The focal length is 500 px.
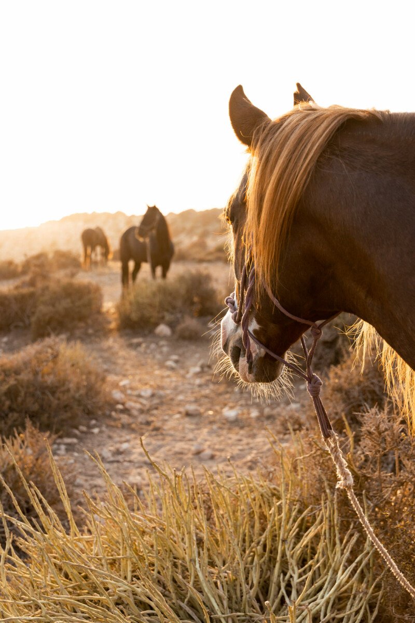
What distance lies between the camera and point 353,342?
207 inches

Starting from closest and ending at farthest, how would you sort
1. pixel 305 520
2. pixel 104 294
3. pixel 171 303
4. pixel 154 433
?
1. pixel 305 520
2. pixel 154 433
3. pixel 171 303
4. pixel 104 294

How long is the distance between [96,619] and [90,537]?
45 cm

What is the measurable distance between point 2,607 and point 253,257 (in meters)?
1.47

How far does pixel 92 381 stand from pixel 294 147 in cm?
426

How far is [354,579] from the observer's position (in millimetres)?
1829

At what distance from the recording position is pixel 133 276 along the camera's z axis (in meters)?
12.8

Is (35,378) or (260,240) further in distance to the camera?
(35,378)

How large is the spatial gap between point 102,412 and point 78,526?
74.7 inches

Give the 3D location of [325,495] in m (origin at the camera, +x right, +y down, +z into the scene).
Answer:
(0.54, 0.84, 2.29)

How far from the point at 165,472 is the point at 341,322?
13.8ft

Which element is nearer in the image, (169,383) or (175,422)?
(175,422)

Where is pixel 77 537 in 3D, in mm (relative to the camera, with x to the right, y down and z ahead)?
(-546, 950, 2121)

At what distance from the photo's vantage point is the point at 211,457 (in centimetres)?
420

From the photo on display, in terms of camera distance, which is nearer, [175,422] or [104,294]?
[175,422]

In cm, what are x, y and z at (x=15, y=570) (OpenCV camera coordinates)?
(-79, 106, 208)

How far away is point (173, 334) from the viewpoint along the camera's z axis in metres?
8.05

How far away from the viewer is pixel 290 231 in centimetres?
133

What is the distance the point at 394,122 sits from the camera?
125 cm

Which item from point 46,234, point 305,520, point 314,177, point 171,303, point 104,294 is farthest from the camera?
point 46,234

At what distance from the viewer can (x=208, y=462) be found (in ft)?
13.4

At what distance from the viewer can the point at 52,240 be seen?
7056 cm

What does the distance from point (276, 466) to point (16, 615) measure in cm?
168
